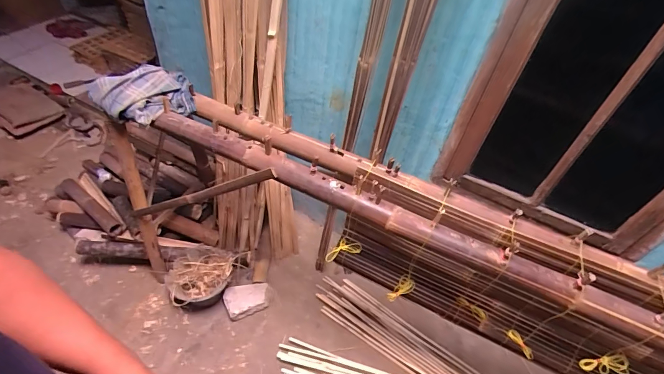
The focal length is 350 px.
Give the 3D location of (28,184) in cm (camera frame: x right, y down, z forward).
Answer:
(-156.3, -1.3, 177.6)

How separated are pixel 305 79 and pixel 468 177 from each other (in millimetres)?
717

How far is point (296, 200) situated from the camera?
75.45 inches

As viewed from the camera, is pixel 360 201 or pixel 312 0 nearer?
pixel 360 201

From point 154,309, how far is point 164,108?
94.1 centimetres

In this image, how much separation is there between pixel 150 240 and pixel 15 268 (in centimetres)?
106.5

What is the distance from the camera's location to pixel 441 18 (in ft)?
3.231

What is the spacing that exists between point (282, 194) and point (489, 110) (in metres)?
0.904

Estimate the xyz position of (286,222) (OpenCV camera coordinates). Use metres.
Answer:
(-0.220, 0.171, 1.700)

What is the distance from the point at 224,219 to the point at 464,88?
1.118 meters

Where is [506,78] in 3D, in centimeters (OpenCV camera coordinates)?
(49.9, -31.2, 103.8)

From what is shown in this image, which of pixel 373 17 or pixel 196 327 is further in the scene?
pixel 196 327

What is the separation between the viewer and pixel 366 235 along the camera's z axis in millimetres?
1062

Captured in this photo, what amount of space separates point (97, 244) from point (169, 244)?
0.291 m

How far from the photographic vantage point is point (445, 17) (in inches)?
38.66

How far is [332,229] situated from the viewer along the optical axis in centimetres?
174.0

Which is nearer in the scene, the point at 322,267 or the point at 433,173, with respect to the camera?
the point at 433,173

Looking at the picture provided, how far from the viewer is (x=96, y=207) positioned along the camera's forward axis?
1580mm

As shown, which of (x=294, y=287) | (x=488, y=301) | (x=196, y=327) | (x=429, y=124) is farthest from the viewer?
(x=294, y=287)

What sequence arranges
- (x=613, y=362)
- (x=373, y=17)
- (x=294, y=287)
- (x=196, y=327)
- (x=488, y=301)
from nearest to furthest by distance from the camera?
(x=613, y=362) < (x=488, y=301) < (x=373, y=17) < (x=196, y=327) < (x=294, y=287)

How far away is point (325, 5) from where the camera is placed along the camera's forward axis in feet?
3.856

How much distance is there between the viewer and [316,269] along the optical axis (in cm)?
172.4

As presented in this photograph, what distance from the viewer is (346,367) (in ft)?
4.606
